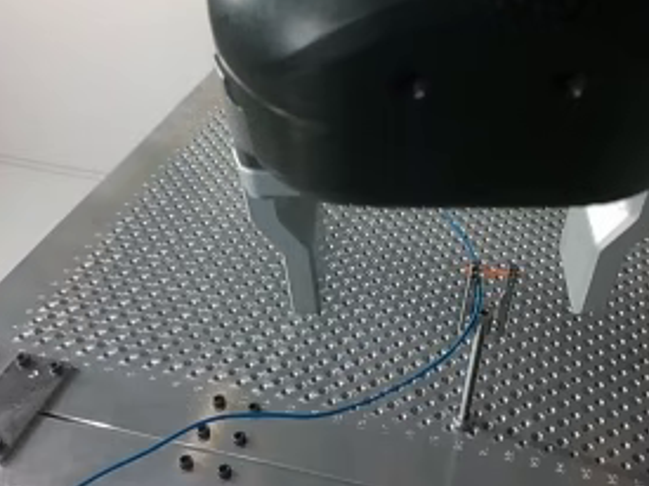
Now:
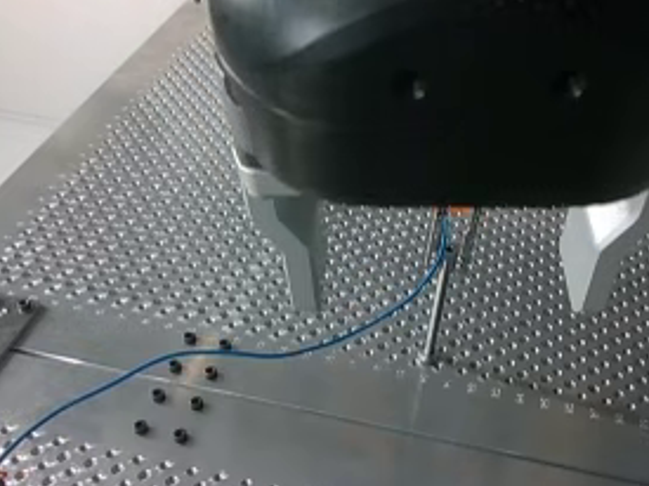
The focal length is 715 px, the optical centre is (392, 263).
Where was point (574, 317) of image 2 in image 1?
[615, 378]
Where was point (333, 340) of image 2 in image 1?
[364, 402]
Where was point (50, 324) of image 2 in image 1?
[81, 387]
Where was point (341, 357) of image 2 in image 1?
[372, 421]
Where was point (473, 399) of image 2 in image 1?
[511, 469]
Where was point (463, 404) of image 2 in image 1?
[501, 474]
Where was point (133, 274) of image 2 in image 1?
[165, 335]
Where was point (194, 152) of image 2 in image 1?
[228, 209]
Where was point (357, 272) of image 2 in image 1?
[389, 331]
